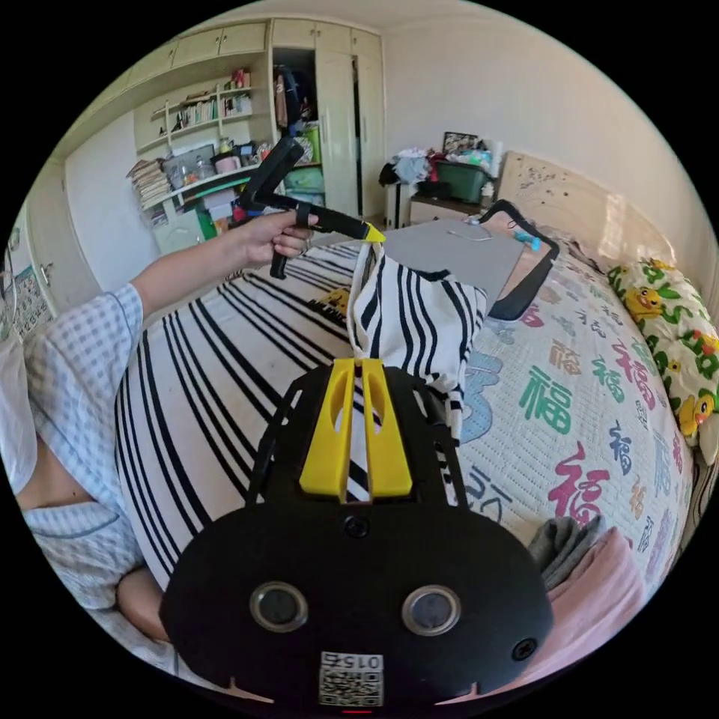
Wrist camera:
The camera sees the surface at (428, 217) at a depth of 1442 millimetres.
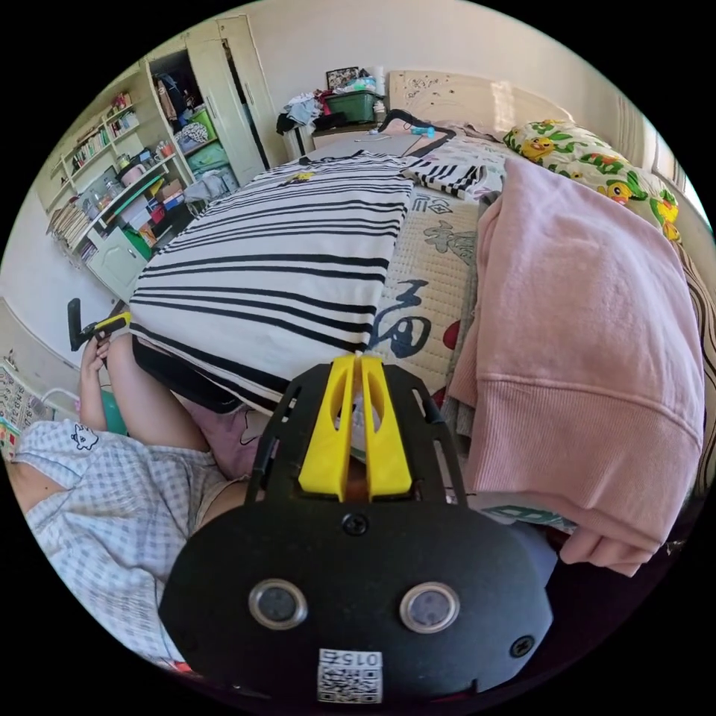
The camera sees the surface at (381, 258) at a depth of 219 millimetres.
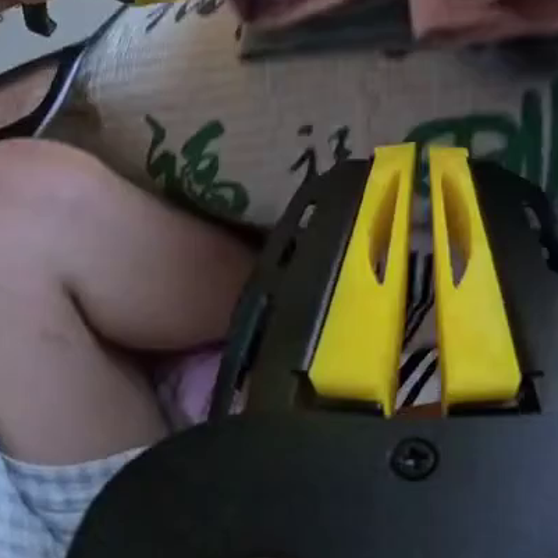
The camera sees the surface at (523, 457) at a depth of 46 millimetres.
